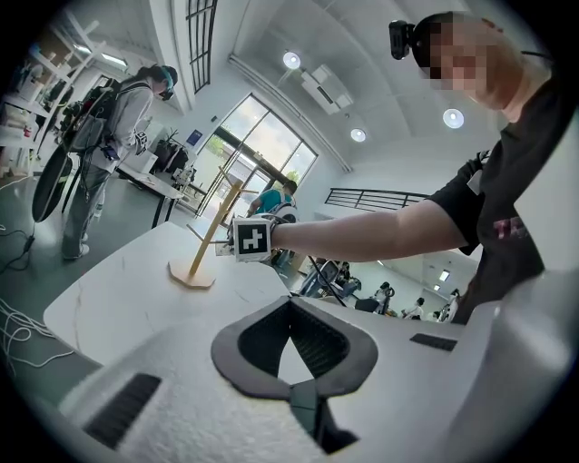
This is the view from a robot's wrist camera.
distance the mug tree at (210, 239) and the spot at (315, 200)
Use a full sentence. The estimated distance from the spot at (315, 200) to the mug tree at (210, 239) is 17.6 ft.
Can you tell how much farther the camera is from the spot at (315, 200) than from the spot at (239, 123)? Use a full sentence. The front-to-back separation from the spot at (239, 123) back to the spot at (315, 200) is 5.8 ft.
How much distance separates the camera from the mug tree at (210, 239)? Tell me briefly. The depth at the mug tree at (210, 239) is 1.3 ft.
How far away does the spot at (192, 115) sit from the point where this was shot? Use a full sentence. The camera's distance to the spot at (192, 115) comes out to 9.2 ft.
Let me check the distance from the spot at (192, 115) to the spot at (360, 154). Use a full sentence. Measured point to point, the spot at (192, 115) and the spot at (360, 154) are 20.5 ft apart.
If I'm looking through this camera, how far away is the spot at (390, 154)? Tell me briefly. The depth at the spot at (390, 154) is 12.9 ft.
